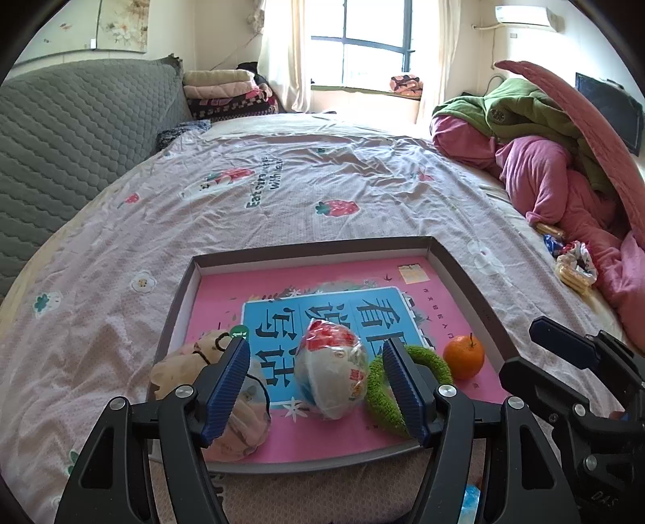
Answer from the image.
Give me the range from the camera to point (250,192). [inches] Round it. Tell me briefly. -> Maybe 17 in.
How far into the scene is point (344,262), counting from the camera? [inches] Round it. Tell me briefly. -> 12 in.
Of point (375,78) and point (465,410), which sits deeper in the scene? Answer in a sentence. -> Point (375,78) sits farther back.
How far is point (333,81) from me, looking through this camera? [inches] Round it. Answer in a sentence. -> Its depth is about 99 in.
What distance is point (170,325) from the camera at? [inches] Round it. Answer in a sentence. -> I'd say 8 in.
